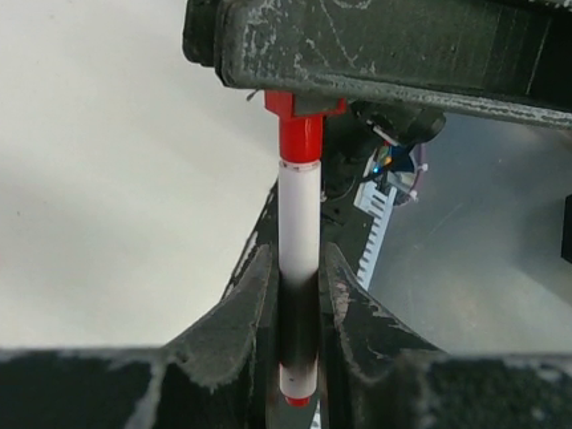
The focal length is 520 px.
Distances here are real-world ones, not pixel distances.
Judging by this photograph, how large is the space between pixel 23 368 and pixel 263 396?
49mm

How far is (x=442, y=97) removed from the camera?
0.322 ft

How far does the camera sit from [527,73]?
10.6 cm

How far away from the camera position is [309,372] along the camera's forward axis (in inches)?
4.98

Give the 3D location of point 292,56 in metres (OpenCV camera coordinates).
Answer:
(0.001, -0.027, 0.087)

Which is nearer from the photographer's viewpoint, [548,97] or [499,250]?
[548,97]

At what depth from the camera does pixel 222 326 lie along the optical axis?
3.47 inches

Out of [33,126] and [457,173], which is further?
[457,173]

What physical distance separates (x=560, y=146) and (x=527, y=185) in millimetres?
125

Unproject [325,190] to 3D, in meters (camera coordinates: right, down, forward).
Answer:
(0.040, -0.025, 0.522)

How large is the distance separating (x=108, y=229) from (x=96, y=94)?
125mm

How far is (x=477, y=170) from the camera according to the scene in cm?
65.1

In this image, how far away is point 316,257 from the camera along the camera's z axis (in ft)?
0.386

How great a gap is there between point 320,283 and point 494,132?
66.0 centimetres

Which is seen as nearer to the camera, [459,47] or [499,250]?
[459,47]

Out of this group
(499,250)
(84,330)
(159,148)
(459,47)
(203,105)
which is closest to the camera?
(459,47)

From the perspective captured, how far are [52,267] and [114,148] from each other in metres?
0.114

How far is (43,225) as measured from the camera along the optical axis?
0.405 meters

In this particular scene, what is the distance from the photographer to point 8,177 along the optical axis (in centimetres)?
40.5

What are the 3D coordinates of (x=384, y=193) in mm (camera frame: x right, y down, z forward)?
(109, -24, 568)

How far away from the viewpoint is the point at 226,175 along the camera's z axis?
0.491 metres

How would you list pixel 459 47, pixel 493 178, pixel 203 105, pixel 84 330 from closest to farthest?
1. pixel 459 47
2. pixel 84 330
3. pixel 203 105
4. pixel 493 178
